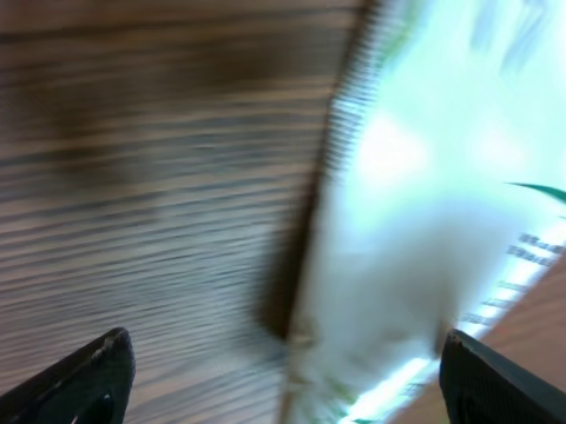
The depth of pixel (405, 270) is 0.149 meters.
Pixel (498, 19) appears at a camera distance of 0.111 meters.
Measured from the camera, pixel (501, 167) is 0.136 meters away.
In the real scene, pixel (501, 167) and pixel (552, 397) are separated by 0.095 meters, point to point.
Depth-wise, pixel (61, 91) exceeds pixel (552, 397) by 0.037 meters.
